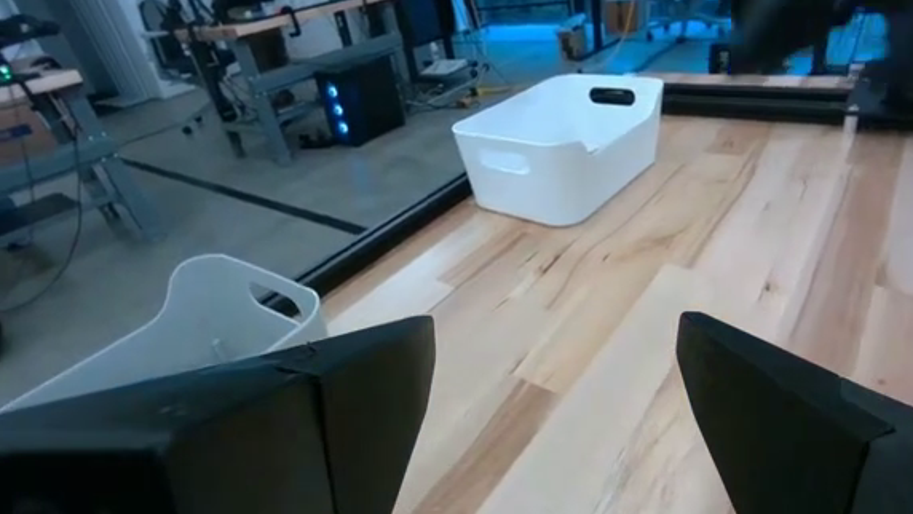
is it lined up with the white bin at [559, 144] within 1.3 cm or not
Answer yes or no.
no
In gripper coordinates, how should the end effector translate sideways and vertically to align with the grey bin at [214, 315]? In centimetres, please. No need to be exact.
20 cm left, 10 cm down
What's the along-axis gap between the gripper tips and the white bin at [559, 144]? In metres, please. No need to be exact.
0.32 m
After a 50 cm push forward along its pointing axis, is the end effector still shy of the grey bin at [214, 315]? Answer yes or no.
no
